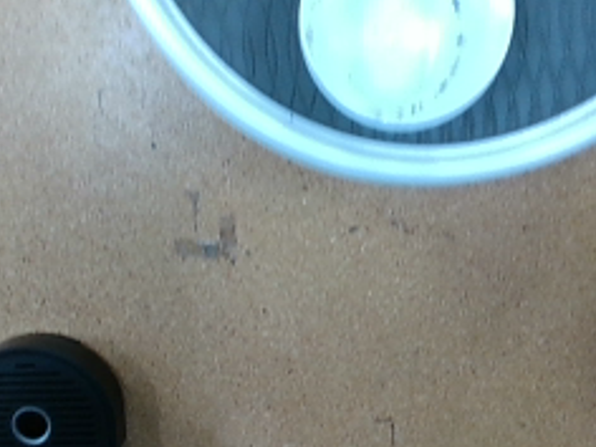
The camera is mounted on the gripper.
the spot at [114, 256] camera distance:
0.552 meters.
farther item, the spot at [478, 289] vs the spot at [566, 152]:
The spot at [478, 289].
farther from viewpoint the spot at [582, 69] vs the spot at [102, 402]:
The spot at [102, 402].
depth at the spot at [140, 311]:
0.560 meters.
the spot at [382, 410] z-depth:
0.572 meters.
